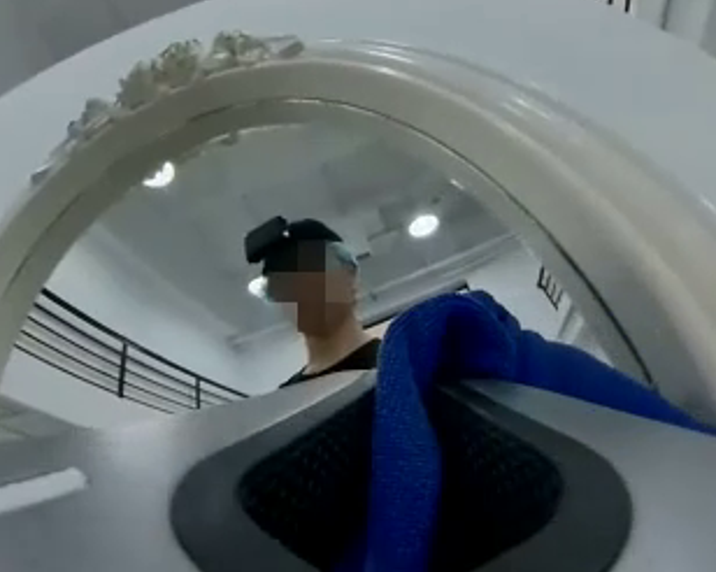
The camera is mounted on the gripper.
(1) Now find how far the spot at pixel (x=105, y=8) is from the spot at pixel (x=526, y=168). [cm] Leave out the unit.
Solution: 487.3
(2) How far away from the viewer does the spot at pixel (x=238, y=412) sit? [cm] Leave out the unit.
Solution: 8.7
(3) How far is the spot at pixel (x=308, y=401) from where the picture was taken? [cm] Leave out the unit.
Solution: 9.6
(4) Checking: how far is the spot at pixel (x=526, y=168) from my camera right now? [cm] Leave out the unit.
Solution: 13.8
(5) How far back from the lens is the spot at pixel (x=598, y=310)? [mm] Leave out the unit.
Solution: 128
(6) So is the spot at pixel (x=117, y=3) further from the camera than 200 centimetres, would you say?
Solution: Yes
